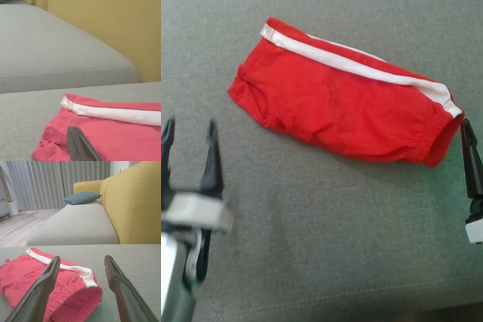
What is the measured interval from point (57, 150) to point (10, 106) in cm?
13.4

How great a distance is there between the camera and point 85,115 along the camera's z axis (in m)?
0.303

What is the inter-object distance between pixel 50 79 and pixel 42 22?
1.616 feet

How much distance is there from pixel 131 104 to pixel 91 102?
5.0 cm

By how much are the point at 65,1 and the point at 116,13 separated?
1.664ft

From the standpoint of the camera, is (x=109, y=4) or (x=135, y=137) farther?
(x=109, y=4)

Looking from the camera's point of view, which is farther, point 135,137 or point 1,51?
point 1,51

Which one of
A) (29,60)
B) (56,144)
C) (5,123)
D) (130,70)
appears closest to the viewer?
(56,144)

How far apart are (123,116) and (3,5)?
1.294 metres

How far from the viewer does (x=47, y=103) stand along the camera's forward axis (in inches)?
13.67

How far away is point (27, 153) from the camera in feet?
0.760

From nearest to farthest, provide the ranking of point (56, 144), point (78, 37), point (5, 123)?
point (56, 144) < point (5, 123) < point (78, 37)

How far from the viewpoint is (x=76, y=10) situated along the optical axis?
1159 mm

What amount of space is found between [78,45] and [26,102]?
1.356 ft

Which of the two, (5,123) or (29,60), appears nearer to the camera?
(5,123)

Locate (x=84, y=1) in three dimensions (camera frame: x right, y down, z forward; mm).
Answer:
(13, -348, 1088)

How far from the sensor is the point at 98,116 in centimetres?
30.1

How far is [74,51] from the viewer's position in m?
0.673

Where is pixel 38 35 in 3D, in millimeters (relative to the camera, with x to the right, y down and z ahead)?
(-138, -147, 745)

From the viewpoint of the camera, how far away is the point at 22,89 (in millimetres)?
537

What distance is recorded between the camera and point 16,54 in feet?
1.970

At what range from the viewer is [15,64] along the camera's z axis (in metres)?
0.561

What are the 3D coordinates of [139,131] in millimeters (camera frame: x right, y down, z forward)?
(67, 60, 275)
